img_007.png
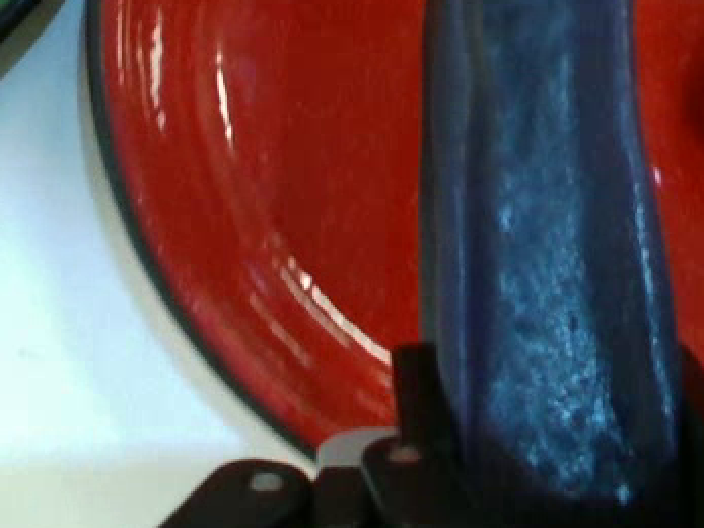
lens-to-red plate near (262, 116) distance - 305 millimeters.
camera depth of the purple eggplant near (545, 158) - 159 millimeters.
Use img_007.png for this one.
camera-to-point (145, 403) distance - 303 millimeters.
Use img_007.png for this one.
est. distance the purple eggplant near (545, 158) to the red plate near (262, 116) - 155 millimeters.
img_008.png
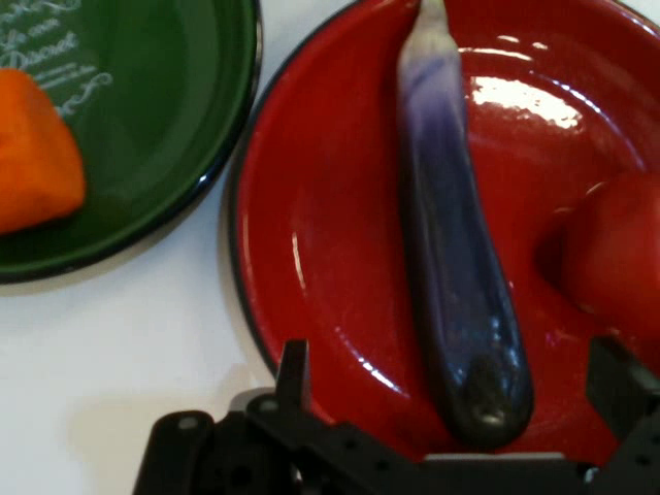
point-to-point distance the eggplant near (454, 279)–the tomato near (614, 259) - 65 millimeters.
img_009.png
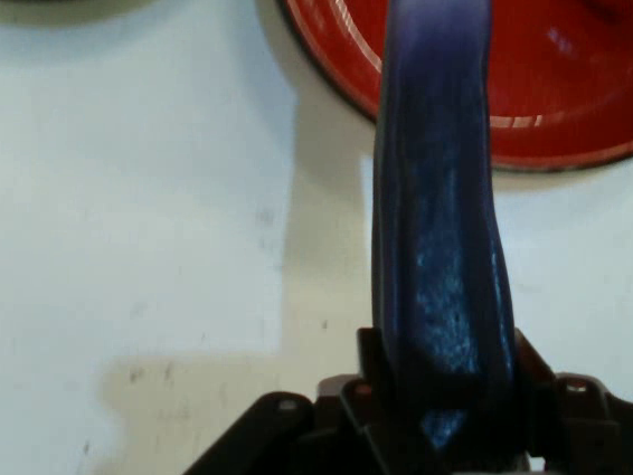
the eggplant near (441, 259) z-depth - 160 millimeters.
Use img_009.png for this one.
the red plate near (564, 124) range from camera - 335 millimeters.
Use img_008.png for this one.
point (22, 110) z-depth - 249 millimeters.
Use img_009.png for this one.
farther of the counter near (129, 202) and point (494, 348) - The counter near (129, 202).
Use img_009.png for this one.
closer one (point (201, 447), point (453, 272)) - Point (453, 272).
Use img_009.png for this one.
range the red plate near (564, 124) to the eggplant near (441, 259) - 207 millimeters.
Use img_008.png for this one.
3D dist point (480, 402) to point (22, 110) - 220 millimeters.
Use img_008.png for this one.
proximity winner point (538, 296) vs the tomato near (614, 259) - The tomato near (614, 259).
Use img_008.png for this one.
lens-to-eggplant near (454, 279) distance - 271 millimeters.
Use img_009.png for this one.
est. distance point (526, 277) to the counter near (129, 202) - 200 millimeters.
